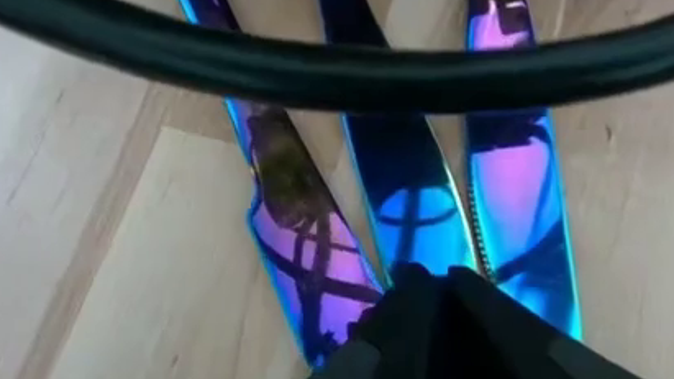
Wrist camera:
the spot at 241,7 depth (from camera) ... 5.6in
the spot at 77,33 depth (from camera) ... 2.4in
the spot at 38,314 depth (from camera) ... 4.7in
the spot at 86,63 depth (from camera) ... 5.5in
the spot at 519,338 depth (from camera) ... 2.8in
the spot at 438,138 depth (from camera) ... 4.8in
